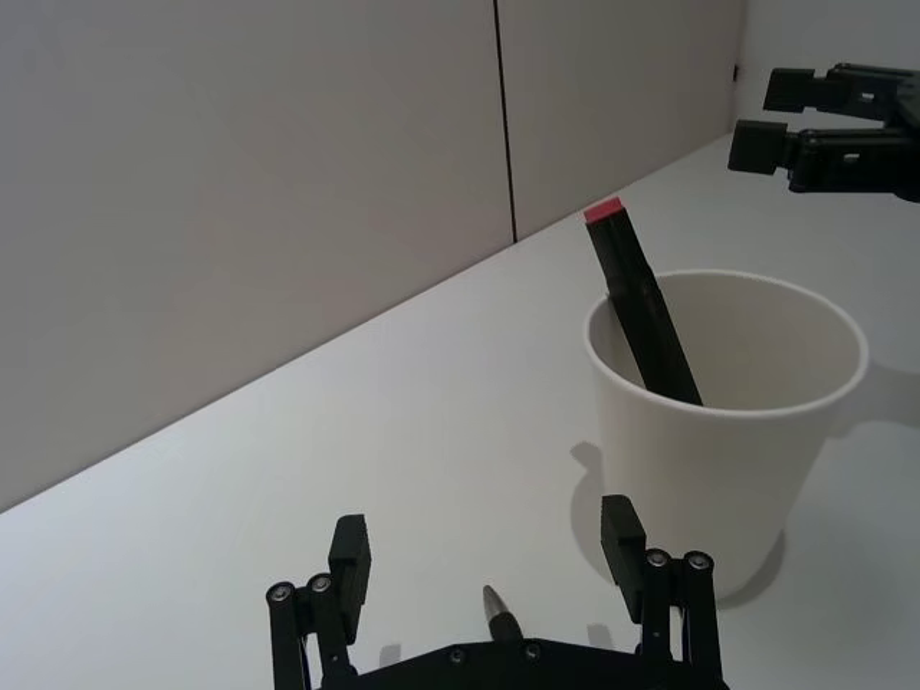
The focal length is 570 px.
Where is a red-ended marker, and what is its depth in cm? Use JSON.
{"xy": [640, 308], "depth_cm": 20.6}
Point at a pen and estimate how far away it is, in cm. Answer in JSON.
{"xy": [503, 624], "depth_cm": 22.5}
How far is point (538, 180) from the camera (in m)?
0.529
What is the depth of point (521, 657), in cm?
13.1
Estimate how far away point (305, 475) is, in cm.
31.8
